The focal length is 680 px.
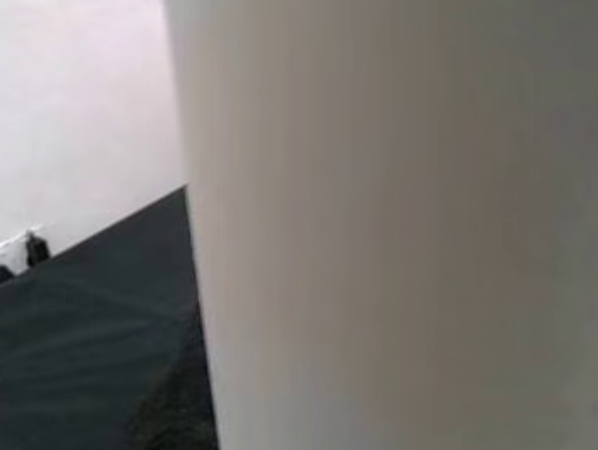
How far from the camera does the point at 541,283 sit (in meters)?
0.05

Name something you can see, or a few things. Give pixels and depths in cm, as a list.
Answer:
- leg (474, 230): 4.7 cm

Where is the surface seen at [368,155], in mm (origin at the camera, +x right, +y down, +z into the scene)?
(5, -5, 48)

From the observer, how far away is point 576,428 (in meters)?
0.05

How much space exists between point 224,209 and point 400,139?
1.7cm

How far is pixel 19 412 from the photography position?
0.39m

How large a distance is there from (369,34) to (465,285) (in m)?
0.02

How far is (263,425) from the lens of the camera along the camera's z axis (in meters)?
0.06

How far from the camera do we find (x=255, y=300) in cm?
5.7

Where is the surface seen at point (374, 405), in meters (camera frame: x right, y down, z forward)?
(0.006, 0.015, 0.055)

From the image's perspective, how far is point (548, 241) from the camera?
46mm

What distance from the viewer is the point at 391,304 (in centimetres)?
5.1

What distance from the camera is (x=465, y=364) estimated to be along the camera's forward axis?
0.05 m
